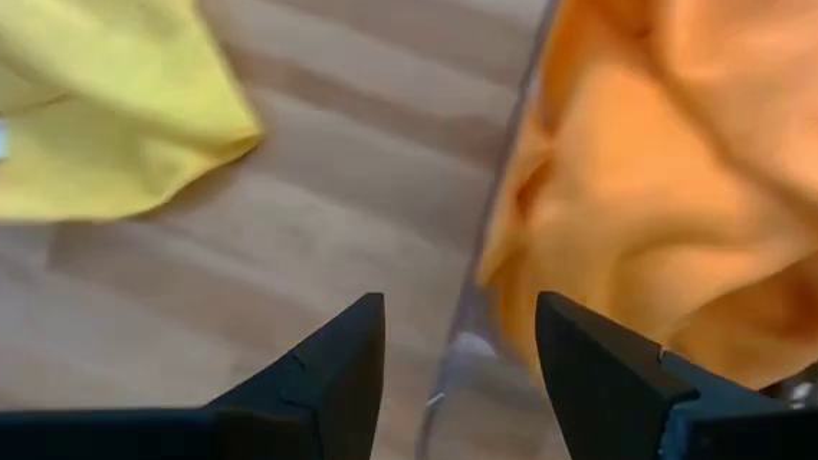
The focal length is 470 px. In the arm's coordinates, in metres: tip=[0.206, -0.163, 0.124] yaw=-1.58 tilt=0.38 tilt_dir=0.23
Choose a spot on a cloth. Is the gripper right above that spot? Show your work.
Cloth: at (683, 212)
Where the gripper would land: (468, 269)
Gap right in the picture ≈ 0.071 m
Gap up in the picture ≈ 0.026 m
Picture right, in the arm's axes = (cos(yaw), sin(yaw)) = (cos(-1.58), sin(-1.58)) = (-0.009, -1.000)
Picture up, in the arm's axes = (-sin(yaw), cos(yaw)) = (1.000, -0.009)
Move = gap right × picture right + gap up × picture up = 0.071 × (-0.009, -1.000) + 0.026 × (1.000, -0.009) = (0.025, -0.071) m
New position = tip + move = (0.206, -0.163) + (0.025, -0.071) = (0.231, -0.234) m
Length of the move = √(0.025² + (-0.071)²) = 0.075 m
Lined up (within 0.02 m)? 0.075 ≥ 0.02, so no
